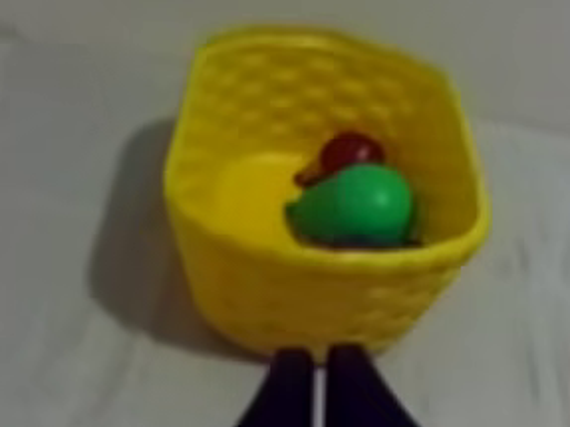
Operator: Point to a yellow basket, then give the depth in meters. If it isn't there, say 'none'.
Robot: <231, 277>, 0.401 metres
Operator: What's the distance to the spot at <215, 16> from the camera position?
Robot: 0.672 metres.
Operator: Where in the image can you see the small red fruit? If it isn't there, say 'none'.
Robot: <346, 151>
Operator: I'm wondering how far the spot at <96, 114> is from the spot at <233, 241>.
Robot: 0.300 metres.
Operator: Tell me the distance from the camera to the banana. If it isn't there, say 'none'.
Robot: none
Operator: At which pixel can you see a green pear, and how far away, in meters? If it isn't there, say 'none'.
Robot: <356, 203>, 0.496 metres
